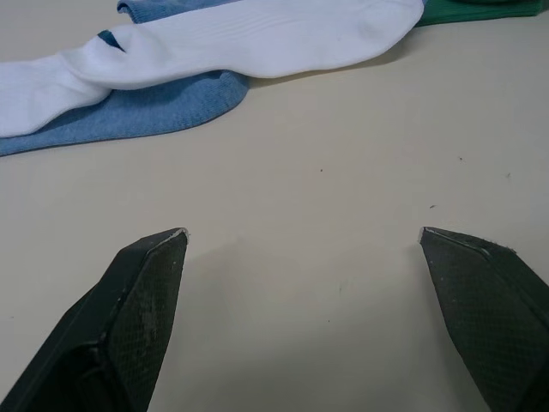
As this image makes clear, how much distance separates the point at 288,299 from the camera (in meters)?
0.106

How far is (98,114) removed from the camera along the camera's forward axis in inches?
7.38

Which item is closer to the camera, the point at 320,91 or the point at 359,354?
the point at 359,354

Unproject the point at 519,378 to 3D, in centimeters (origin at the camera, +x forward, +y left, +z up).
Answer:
(6.1, -4.5, -3.2)

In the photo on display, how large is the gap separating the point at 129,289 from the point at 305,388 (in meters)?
0.055

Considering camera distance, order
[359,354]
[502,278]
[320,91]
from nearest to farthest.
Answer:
1. [502,278]
2. [359,354]
3. [320,91]

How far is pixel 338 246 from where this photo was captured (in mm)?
117

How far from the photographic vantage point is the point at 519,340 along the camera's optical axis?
0.201 feet

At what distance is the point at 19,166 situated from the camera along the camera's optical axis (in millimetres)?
176

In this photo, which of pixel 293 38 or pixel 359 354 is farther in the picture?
pixel 293 38

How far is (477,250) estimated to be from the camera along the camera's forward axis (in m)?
0.074

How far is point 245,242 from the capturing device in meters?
0.121

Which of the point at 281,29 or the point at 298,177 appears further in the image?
the point at 281,29

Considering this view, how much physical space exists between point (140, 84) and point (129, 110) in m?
0.015

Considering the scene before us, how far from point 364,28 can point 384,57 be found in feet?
0.069

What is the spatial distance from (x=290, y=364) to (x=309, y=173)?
76 millimetres

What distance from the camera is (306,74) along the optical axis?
0.197 m

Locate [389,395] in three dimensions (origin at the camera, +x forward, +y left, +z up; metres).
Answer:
(0.085, -0.029, -0.048)

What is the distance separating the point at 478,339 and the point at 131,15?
0.281 meters

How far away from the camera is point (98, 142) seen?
0.180 meters

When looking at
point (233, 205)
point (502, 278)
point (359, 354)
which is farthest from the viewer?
point (233, 205)

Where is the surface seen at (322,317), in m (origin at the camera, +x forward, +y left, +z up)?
(0.101, -0.014, -0.034)

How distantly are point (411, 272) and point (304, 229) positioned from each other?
38mm
